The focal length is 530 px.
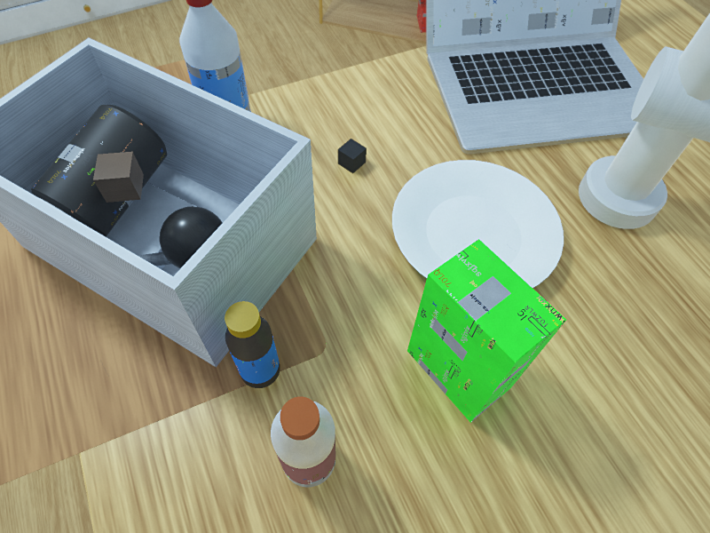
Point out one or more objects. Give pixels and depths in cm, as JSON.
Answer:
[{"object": "plate", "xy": [474, 212], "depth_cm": 68.9}, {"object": "cube", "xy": [118, 177], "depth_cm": 51.9}, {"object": "bottle", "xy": [251, 345], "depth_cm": 47.8}, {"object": "jar", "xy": [79, 165], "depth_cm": 55.3}]

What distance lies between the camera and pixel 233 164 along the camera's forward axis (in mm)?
618

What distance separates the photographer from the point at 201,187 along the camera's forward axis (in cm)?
70.0

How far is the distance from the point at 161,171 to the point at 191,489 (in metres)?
0.413

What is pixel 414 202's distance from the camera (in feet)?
2.240

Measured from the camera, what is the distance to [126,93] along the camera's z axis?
2.059 feet

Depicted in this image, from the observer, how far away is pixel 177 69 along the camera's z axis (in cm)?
83.1

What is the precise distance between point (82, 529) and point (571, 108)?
1.328 m

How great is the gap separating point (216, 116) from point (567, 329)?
0.458 m

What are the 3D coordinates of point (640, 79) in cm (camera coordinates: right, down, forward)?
(44.8, -29.4, 82.8)

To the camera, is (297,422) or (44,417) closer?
(297,422)

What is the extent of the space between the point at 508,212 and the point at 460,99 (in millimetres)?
213

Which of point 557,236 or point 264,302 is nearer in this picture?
point 264,302

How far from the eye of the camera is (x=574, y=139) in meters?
0.760

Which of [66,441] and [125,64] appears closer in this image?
[66,441]

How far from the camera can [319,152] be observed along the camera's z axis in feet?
2.443

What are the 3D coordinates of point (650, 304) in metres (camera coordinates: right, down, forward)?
(0.352, 0.045, 0.627)

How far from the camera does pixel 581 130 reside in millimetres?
765
